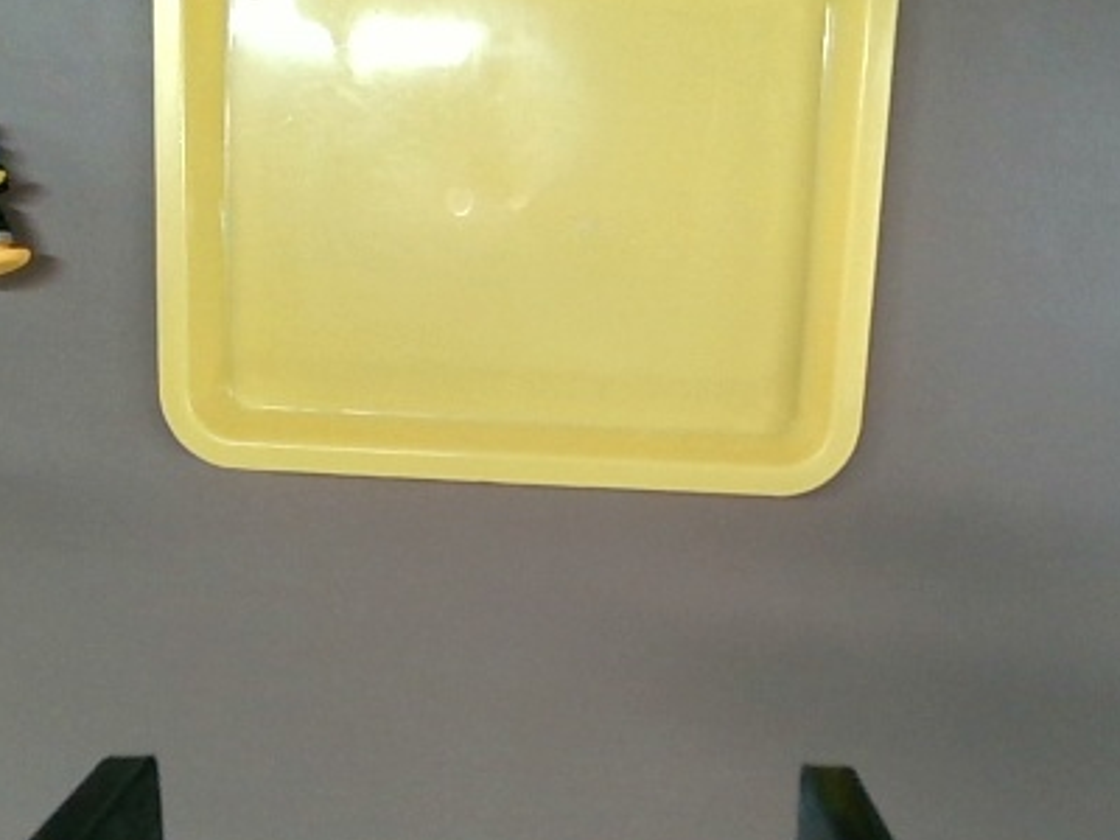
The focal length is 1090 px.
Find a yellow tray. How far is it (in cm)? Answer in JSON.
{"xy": [519, 172], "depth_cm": 52.5}
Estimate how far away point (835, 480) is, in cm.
54.1
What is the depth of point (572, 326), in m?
0.536
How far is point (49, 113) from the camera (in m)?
0.528
